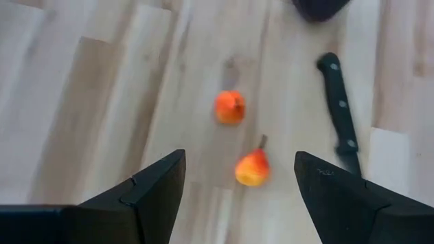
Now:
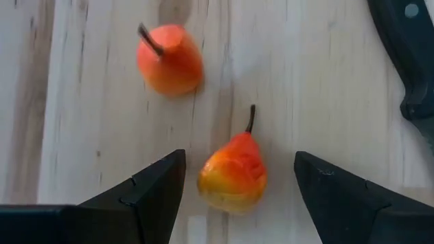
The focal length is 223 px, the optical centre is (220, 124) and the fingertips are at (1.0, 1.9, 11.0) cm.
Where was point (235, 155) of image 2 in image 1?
[254, 159]
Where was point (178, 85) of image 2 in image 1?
[232, 120]
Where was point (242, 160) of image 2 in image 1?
[258, 162]
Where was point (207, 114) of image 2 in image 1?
[240, 136]
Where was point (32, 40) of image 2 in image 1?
[151, 79]
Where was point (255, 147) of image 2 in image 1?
[264, 156]
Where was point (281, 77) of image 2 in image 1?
[279, 122]
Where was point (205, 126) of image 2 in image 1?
[239, 143]
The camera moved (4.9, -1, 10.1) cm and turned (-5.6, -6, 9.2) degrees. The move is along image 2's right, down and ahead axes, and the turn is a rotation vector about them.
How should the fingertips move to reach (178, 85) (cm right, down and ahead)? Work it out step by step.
Same point in image 1: (232, 120)
Lens distortion: small
Corrected for the turn = (232, 120) rotated by (5.6, 6, -9.2) degrees = (253, 94)
Shift in x = 253 - 178 = 75 px
Pixels from centre = 253 - 220 = 33 px
Depth = (focal length * move right - pixels from centre * move ahead) / shift = (223 * 4.9 - 33 * 10.1) / 75 = (1092.7 - 333.3) / 75 = 759.4 / 75 = 10.1 cm
Right of the camera = (x - centre x) * depth / focal length = (178 - 220) * 10.1 / 223 = -1.9 cm
Down from the camera = (y - centre y) * depth / focal length = (85 - 124) * 10.1 / 223 = -1.8 cm
Offset = (right, down, depth) - fingertips = (-1.9, -1.8, 10.1) - (1.0, 1.9, 11.0) = (-2.9, -3.7, -0.9) cm
Is that point where the fingertips would close? no
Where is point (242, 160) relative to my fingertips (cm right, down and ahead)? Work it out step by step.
Same point in image 1: (258, 162)
Lens distortion: small
Corrected for the turn = (258, 162) rotated by (5.6, 6, -9.2) degrees = (286, 132)
Shift in x = 286 - 242 = 44 px
Pixels from centre = 286 - 220 = 66 px
Depth = (focal length * move right - pixels from centre * move ahead) / shift = (223 * 4.9 - 66 * 10.1) / 44 = (1092.7 - 666.6) / 44 = 426.1 / 44 = 9.7 cm
Right of the camera = (x - centre x) * depth / focal length = (242 - 220) * 9.7 / 223 = 1.0 cm
Down from the camera = (y - centre y) * depth / focal length = (160 - 124) * 9.7 / 223 = 1.6 cm
Offset = (right, down, depth) - fingertips = (1.0, 1.6, 9.7) - (1.0, 1.9, 11.0) = (0.0, -0.3, -1.3) cm
Is that point where the fingertips would close? yes
